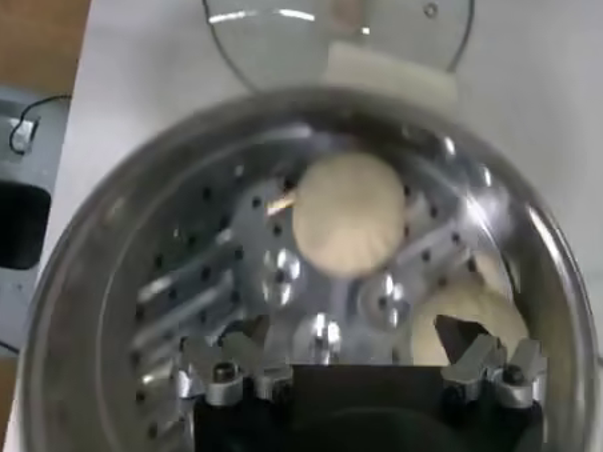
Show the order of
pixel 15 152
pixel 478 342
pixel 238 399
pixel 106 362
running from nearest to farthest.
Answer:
pixel 238 399
pixel 478 342
pixel 106 362
pixel 15 152

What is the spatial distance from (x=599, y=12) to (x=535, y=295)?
15.64 inches

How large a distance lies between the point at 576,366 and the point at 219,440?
201 mm

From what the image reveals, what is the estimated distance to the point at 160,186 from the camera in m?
0.278

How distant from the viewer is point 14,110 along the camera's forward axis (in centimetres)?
97.5

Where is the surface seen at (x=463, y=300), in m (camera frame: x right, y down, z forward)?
(0.100, 0.046, 0.264)

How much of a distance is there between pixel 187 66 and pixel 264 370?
38.6 centimetres

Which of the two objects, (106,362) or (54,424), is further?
(106,362)

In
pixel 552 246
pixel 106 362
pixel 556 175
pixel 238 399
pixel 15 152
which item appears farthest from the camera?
pixel 15 152

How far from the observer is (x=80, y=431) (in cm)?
25.9

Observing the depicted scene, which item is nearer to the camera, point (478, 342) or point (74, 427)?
point (478, 342)

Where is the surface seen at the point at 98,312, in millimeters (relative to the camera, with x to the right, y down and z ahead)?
(-124, 53, 277)

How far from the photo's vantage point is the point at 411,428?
0.129 m

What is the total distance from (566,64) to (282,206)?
38.0 cm

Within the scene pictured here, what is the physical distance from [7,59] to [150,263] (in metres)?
1.276

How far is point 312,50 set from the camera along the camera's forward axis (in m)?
0.449

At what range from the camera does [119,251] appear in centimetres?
28.2

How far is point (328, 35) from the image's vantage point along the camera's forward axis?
17.68 inches

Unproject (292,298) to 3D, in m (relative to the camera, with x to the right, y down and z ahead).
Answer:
(-0.005, 0.048, 0.294)

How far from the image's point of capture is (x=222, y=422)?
137mm

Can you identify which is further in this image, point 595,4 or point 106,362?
point 595,4

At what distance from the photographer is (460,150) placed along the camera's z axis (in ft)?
0.765

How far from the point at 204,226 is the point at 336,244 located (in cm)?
9.1
